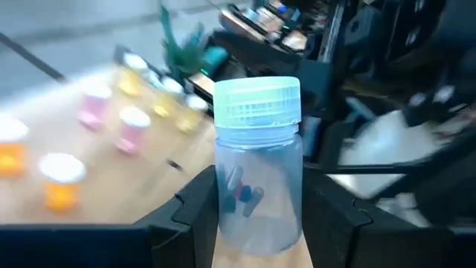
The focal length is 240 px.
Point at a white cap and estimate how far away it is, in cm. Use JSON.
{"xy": [256, 101], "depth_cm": 8.5}
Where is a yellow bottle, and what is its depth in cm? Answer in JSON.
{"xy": [195, 107], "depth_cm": 38.5}
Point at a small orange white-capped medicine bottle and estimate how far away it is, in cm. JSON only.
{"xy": [62, 168], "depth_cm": 21.6}
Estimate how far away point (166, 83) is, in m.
0.391
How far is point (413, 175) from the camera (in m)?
0.622
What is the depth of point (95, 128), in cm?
32.9
